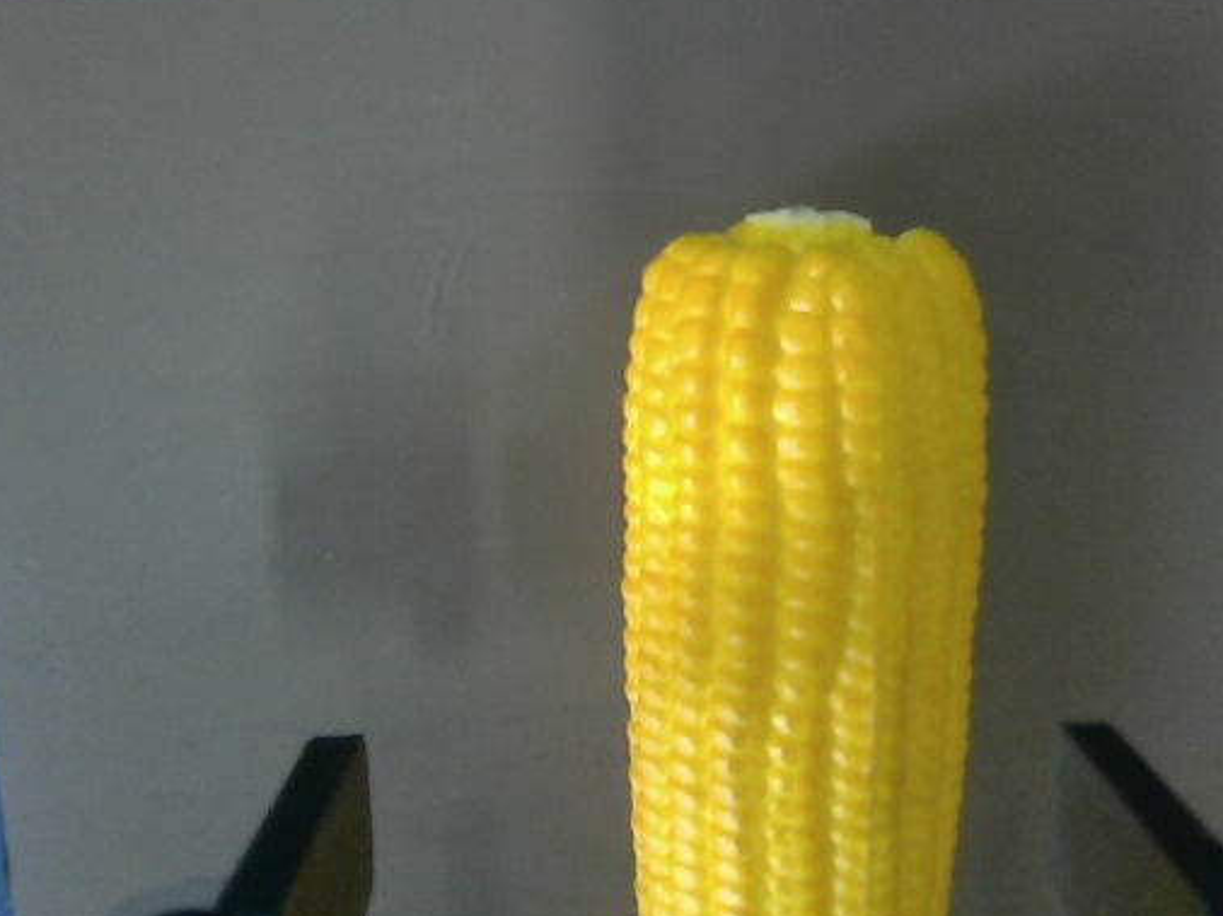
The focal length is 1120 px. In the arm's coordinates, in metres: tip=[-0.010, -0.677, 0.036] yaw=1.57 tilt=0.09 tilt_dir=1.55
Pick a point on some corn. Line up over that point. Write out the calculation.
Corn: at (808, 409)
Spot straight below the gripper: (699, 755)
Error right in the picture ≈ 0.012 m
Error up in the picture ≈ 0.052 m
Picture right, in the arm's axes = (cos(yaw), sin(yaw)) = (cos(1.57), sin(1.57)) = (0.001, 1.000)
Picture up, in the arm's axes = (-sin(yaw), cos(yaw)) = (-1.000, 0.001)
Move = error right × picture right + error up × picture up = 0.012 × (0.001, 1.000) + 0.052 × (-1.000, 0.001) = (-0.052, 0.012) m
New position = tip + move = (-0.010, -0.677) + (-0.052, 0.012) = (-0.062, -0.665) m
Length of the move = √((-0.052)² + 0.012²) = 0.053 m
Already lined up (within 0.02 m)? 0.053 ≥ 0.02, so no
